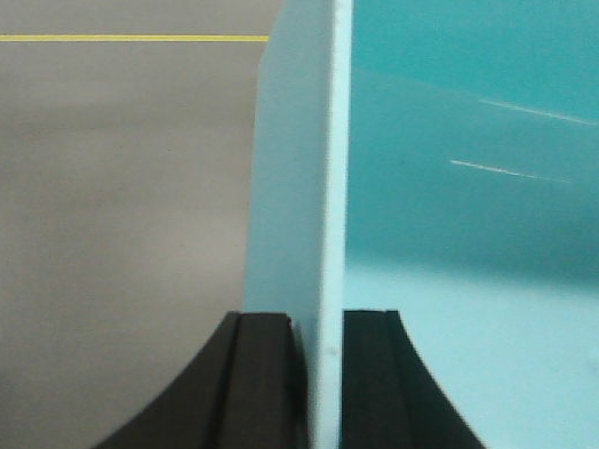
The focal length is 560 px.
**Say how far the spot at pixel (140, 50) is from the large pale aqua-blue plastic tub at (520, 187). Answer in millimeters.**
That's roughly 1979 mm.

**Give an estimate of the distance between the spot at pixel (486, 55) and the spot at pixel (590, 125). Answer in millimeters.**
Just about 71 mm.

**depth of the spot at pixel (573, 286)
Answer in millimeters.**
I'd say 242 mm.

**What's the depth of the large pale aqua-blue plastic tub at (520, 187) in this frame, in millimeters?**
250 mm from the camera.

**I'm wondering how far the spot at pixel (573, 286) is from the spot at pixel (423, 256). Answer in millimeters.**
roughly 67 mm

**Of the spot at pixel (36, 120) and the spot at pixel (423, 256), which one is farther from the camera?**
The spot at pixel (36, 120) is the farther one.

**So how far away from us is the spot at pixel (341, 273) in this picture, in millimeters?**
Approximately 108 mm.

